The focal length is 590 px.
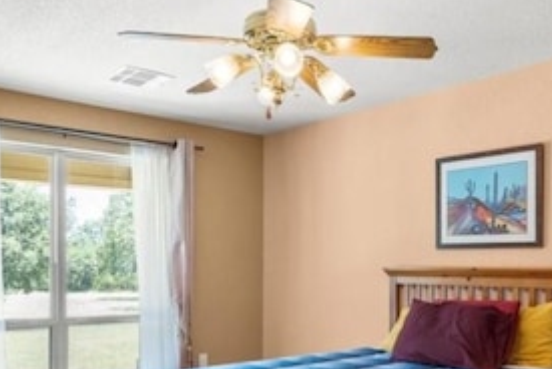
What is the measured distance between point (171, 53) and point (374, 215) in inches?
77.7

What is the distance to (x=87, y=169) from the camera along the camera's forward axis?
4.81 meters

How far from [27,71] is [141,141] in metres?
1.13

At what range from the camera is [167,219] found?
16.3 feet

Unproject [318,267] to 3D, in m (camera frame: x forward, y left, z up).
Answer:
(5.05, -0.37, -0.73)

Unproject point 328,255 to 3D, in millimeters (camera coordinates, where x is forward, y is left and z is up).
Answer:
(4969, -446, -614)

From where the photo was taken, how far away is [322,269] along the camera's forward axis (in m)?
5.01

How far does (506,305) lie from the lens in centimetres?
336

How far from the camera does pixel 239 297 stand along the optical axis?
17.8 ft

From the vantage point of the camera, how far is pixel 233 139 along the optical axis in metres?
5.58

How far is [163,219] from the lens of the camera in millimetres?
4937

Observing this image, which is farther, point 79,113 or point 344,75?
point 79,113

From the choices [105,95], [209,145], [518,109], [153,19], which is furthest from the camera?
[209,145]

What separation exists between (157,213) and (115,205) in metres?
0.34

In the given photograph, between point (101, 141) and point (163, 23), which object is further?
point (101, 141)

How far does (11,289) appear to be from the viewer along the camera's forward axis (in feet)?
14.2

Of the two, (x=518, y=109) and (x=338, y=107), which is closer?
(x=518, y=109)

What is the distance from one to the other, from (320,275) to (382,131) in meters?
1.32

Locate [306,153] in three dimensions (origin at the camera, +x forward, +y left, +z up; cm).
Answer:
(531, -27, 25)

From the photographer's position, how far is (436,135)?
4.23m

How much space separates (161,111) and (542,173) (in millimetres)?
2927

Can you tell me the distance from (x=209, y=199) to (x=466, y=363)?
290 cm

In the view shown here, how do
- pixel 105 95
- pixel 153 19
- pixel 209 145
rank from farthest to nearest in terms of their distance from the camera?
pixel 209 145
pixel 105 95
pixel 153 19
